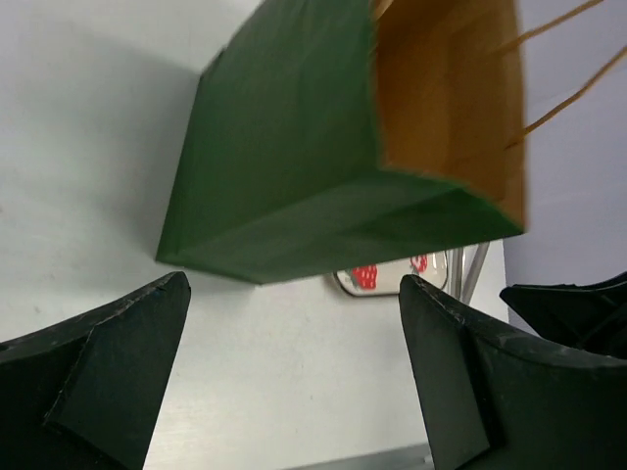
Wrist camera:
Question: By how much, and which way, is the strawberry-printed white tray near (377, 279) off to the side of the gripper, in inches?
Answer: 4.1 in right

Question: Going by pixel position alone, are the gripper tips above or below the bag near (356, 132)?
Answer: below

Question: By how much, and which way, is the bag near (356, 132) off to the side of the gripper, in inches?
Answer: 1.0 in right

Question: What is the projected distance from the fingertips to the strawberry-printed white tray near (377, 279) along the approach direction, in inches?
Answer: about 8.4 in

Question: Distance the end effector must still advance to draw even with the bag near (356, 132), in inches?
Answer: about 1.9 in

